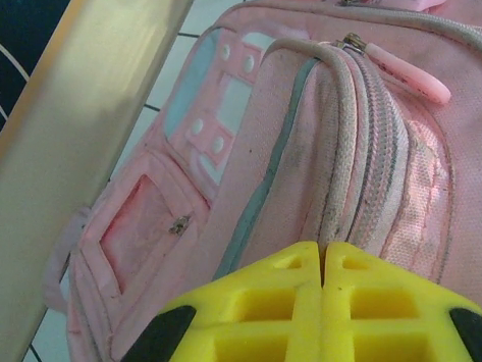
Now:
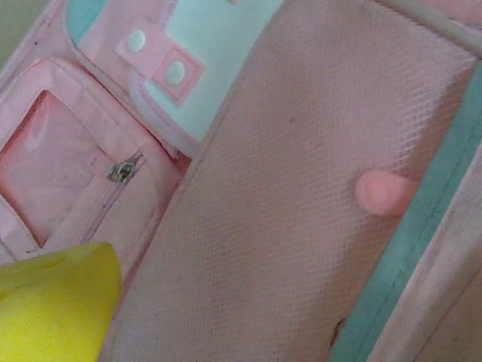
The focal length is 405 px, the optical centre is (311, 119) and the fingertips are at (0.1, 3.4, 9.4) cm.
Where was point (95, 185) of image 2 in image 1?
[162, 240]
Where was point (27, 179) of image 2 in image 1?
[123, 243]
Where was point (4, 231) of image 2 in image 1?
[102, 284]
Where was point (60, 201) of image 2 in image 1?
[140, 256]
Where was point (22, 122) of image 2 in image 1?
[127, 200]
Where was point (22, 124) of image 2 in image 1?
[127, 202]
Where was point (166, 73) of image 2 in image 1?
[212, 147]
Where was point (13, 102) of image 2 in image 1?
[123, 184]
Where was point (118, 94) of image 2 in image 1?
[184, 170]
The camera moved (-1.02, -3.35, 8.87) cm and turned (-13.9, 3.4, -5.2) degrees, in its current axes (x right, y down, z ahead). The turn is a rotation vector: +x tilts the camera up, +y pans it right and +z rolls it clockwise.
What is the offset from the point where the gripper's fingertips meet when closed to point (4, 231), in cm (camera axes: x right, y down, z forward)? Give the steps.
Match in image 1: (102, 284)
Lens distortion: small
Without the rotation = (102, 284) rotated by (13.9, -3.4, 5.2) degrees = (75, 162)
Parallax in x = 75 − 4 = 71 px
Pixels from centre = 75 − 311 = -236 px
Depth = (focal length × move right − pixels from centre × move ahead) / parallax = (405 × (-1.02) − (-236) × 8.87) / 71 = (-413.1 − (-2093.32)) / 71 = 1680.22 / 71 = 23.7 cm
Right of the camera ≈ -18.3 cm
Down from the camera ≈ 6.7 cm
Offset = (right, down, depth) − fingertips = (-18.3, 6.7, 23.7) − (0.1, 3.4, 9.4) = (-18.4, 3.3, 14.3) cm
Would the fingertips close on that exact spot? no
